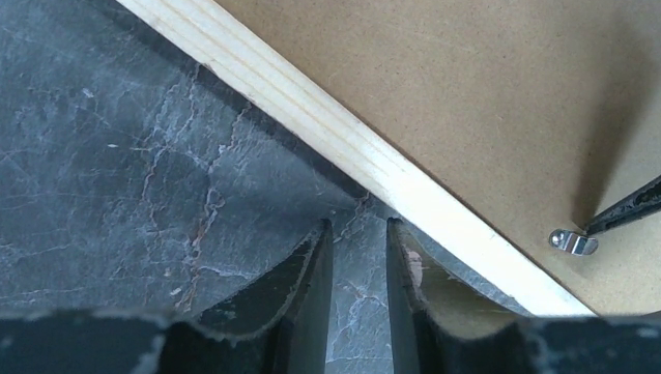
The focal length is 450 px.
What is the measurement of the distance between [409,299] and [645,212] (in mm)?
102

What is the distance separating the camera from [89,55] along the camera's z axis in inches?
4.97

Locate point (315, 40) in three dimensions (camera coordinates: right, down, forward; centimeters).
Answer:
(-0.4, -4.1, 12.6)

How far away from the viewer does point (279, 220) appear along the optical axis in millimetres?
151

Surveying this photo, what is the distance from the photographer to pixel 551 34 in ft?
0.456

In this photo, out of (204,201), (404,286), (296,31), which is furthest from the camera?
(204,201)

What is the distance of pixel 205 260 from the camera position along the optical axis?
151 mm

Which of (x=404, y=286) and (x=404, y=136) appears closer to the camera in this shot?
(x=404, y=286)

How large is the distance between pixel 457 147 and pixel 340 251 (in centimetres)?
5.4

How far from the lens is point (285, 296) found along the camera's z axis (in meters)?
0.085

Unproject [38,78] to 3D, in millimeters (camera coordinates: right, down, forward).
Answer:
(-79, -30, 126)

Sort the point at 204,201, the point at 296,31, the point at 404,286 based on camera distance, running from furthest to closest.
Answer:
the point at 204,201 > the point at 296,31 > the point at 404,286

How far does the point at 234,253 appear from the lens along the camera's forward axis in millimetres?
152

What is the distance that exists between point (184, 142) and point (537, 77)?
115mm

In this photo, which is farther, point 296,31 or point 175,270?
point 175,270

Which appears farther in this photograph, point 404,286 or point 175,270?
point 175,270

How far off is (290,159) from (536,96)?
0.085m

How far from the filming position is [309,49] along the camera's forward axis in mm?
126

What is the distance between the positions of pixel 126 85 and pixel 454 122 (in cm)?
9.9

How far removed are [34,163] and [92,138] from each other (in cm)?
1.7

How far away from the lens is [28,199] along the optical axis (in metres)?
0.134

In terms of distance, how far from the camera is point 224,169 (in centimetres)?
14.3

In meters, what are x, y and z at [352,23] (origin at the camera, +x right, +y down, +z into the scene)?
(0.007, -0.047, 0.127)
